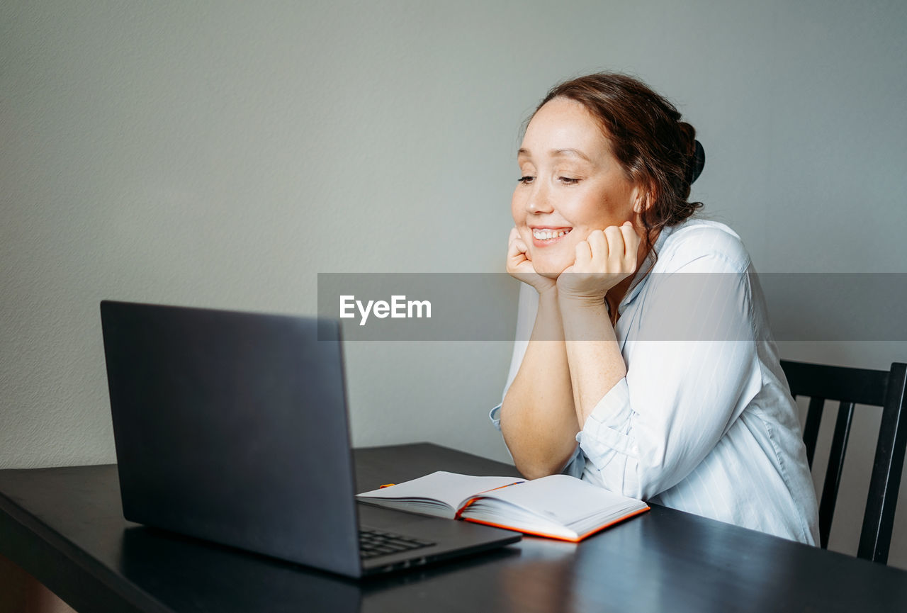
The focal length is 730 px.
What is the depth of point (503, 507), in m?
0.899
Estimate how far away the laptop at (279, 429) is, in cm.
68.6
